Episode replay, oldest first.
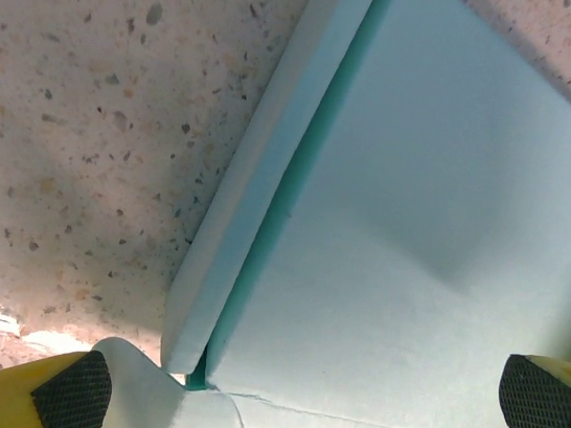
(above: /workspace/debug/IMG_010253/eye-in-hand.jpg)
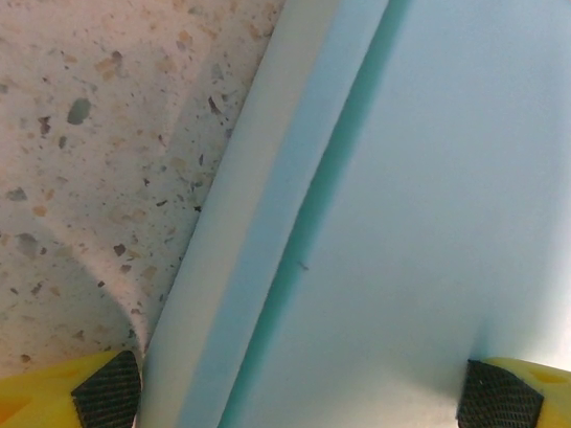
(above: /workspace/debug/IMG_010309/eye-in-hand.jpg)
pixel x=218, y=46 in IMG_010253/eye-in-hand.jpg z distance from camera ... 114mm
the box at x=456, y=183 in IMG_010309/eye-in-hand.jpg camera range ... 80mm
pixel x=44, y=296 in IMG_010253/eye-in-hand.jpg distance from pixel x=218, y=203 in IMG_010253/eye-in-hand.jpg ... 55mm
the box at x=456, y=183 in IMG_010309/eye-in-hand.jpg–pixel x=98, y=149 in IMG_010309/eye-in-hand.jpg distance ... 72mm
